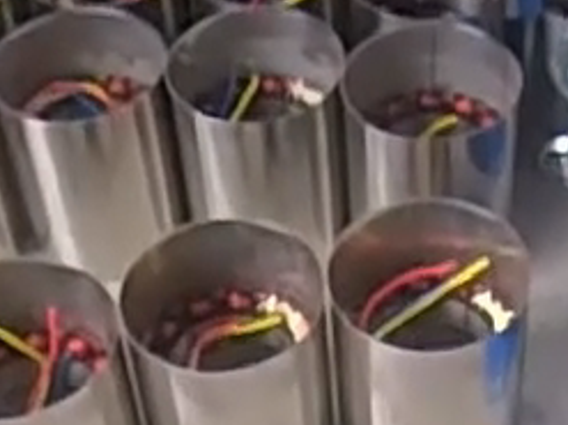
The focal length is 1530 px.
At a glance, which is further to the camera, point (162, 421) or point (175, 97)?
point (175, 97)

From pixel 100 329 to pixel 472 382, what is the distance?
9.12 inches

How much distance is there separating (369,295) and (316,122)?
152 millimetres

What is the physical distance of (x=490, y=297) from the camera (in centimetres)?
95.0

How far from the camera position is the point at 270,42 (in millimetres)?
1082

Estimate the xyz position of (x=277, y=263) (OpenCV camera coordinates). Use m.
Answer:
(-0.004, 0.032, 0.961)

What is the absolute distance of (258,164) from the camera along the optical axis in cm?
105.9

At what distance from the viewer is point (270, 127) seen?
1.05 meters

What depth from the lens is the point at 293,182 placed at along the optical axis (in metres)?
1.06

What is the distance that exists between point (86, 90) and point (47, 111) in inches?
1.23

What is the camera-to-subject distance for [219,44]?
107.6cm

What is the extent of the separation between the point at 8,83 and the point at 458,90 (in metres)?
0.32

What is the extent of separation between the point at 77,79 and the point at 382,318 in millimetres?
302

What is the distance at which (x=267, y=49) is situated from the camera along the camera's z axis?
1.08m

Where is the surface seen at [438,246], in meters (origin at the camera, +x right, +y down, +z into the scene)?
(0.093, 0.021, 0.919)

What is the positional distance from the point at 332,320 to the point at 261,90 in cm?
26.6

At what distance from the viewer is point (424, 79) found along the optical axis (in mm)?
1078

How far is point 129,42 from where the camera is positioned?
1.09 meters

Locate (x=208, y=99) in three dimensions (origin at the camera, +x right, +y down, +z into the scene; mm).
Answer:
(-54, -81, 1104)
